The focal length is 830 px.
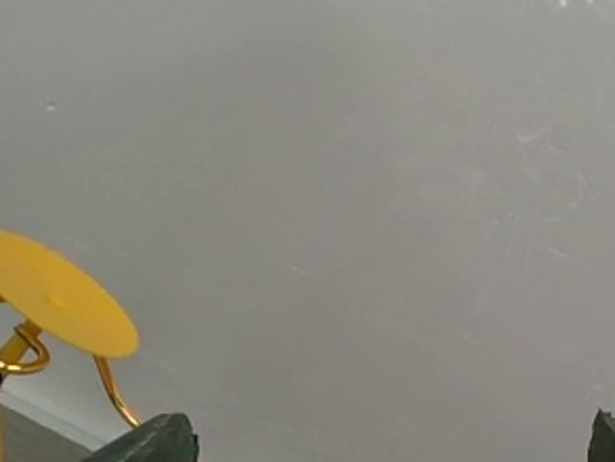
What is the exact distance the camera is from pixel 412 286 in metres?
0.569

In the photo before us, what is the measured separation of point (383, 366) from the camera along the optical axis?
0.597 meters

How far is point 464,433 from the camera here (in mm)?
601

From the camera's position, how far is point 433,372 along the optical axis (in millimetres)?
590

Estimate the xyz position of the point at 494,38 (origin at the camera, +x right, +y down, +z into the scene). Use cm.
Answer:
(11.2, -11.4, 49.8)

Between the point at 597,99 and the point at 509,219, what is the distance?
0.304ft

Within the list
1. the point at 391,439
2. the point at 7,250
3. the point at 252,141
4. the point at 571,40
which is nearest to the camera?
the point at 7,250

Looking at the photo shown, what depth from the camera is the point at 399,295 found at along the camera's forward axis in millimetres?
573

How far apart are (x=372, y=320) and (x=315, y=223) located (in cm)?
8.1

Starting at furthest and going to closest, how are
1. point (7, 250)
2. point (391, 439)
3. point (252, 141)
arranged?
point (391, 439), point (252, 141), point (7, 250)

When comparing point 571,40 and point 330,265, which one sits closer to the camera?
point 571,40

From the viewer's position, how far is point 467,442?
0.604 metres

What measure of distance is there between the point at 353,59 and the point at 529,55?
10.7 centimetres

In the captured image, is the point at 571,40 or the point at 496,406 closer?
the point at 571,40

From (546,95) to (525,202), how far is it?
6.9 cm

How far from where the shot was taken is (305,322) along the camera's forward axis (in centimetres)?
60.0

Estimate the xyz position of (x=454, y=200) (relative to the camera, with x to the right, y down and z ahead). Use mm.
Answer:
(96, -20, 539)

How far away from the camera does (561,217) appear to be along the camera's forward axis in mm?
525

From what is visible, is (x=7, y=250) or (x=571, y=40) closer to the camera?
(x=7, y=250)

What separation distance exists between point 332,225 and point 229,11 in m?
0.149

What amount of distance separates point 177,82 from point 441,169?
17.9 cm

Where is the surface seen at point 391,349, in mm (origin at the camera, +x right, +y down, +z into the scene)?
(61, 86, 591)

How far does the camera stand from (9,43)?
578 millimetres
